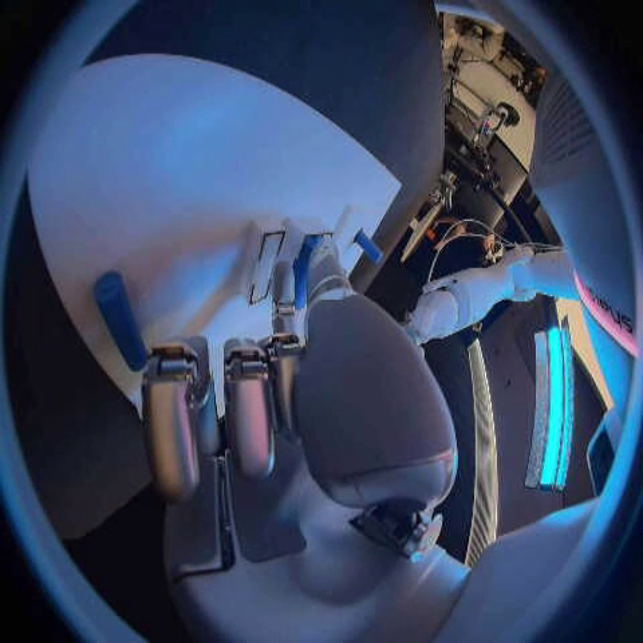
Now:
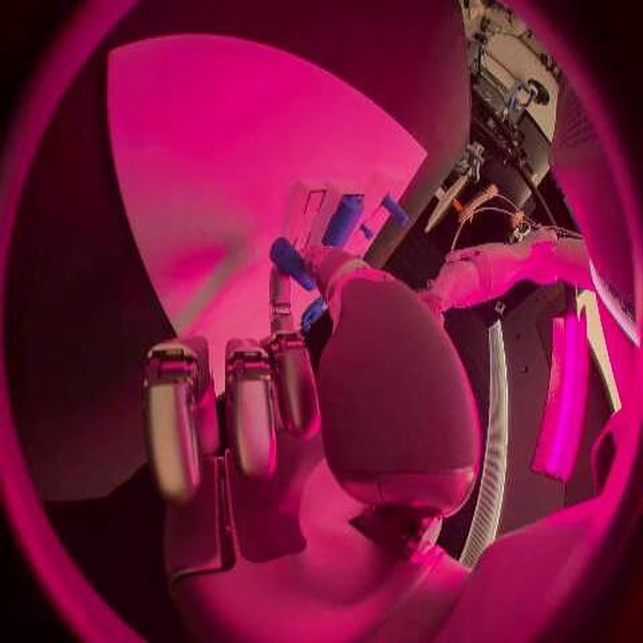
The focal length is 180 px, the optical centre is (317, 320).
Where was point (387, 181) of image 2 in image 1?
[358, 217]
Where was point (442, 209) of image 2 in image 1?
[416, 240]
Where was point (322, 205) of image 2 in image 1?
[281, 249]
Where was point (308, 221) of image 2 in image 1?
[266, 267]
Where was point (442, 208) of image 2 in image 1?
[416, 239]
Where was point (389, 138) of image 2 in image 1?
[360, 170]
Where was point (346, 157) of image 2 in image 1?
[310, 192]
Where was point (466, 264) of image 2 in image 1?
[444, 293]
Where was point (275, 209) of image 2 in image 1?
[225, 256]
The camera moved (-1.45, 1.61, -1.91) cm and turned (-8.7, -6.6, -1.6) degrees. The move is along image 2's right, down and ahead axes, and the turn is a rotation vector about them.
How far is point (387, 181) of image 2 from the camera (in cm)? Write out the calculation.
Match in image 1: (358, 217)
Lens distortion: too large to triangulate
Depth by eye ≈ 21.5 cm
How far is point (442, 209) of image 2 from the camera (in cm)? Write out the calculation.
Match in image 1: (416, 240)
Lens distortion: too large to triangulate
Depth by eye ≈ 130.7 cm
